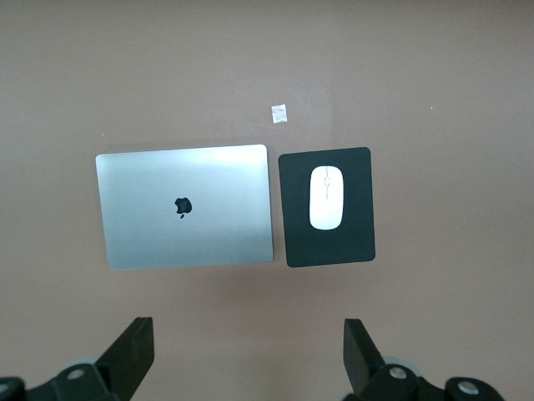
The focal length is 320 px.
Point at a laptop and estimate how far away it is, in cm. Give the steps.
Location: (180, 206)
Edge pixels: (102, 213), (269, 203)
Span in pixels = √((269 - 102)² + (213 - 203)²) = 167 px
Actual span ≈ 30.3 cm
Depth = focal length × actual span / span in pixels = 320 × 30.3 / 167 = 58.1 cm
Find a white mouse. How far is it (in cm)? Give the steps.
Location: (327, 177)
Edge pixels: (326, 165), (326, 229)
Span in pixels = 229 - 165 = 64 px
Actual span ≈ 11.4 cm
Depth = focal length × actual span / span in pixels = 320 × 11.4 / 64 = 57.0 cm
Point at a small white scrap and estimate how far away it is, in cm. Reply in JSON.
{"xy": [279, 110], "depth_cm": 56.1}
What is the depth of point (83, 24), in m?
0.546
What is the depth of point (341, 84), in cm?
55.4
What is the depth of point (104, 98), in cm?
56.2
